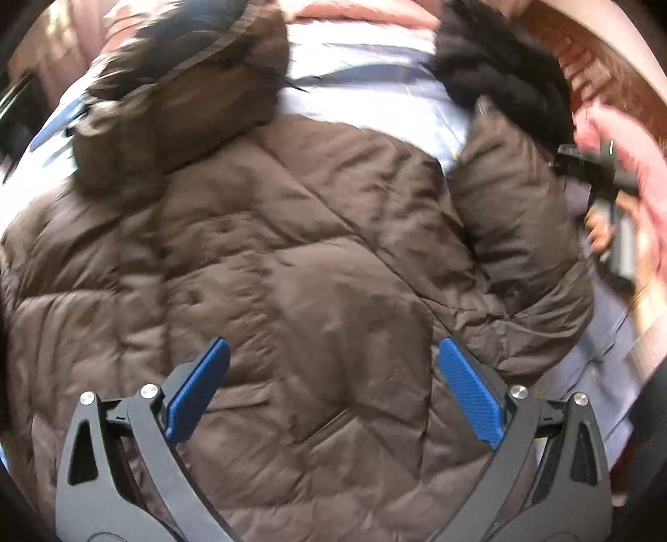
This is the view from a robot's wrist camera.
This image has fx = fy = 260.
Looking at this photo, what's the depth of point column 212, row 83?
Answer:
I'd say 15.0 centimeters.
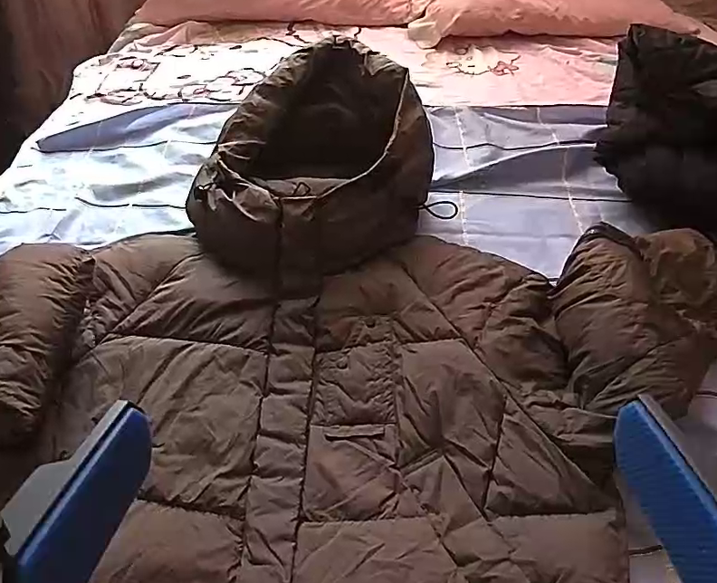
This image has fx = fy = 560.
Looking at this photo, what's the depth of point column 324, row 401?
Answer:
I'd say 50.5 centimeters.
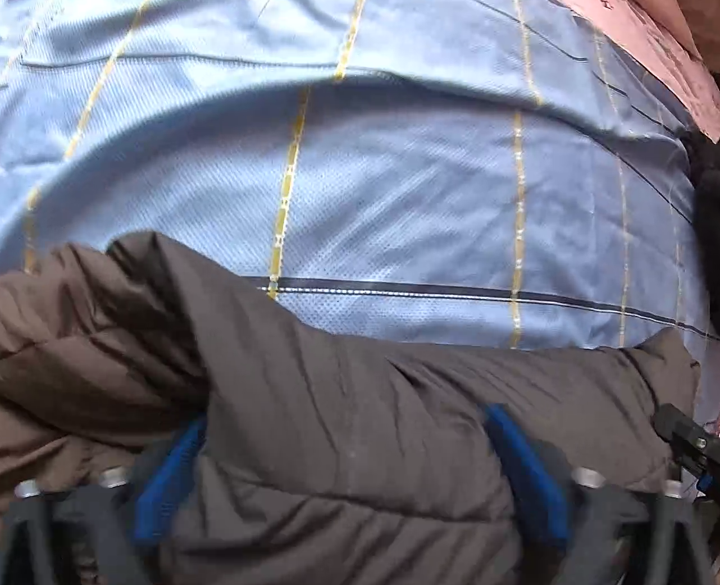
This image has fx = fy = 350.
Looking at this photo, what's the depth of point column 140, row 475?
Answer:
I'd say 6.5 centimeters.
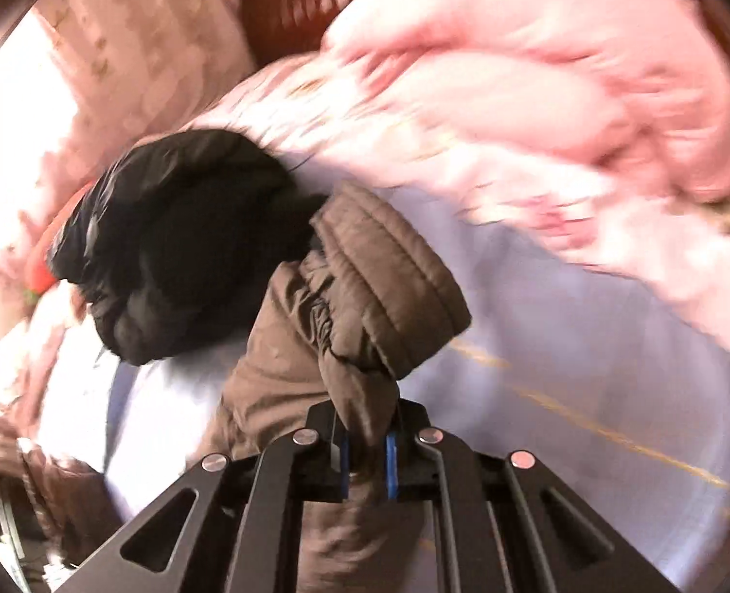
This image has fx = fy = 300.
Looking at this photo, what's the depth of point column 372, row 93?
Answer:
I'd say 50.9 centimeters.
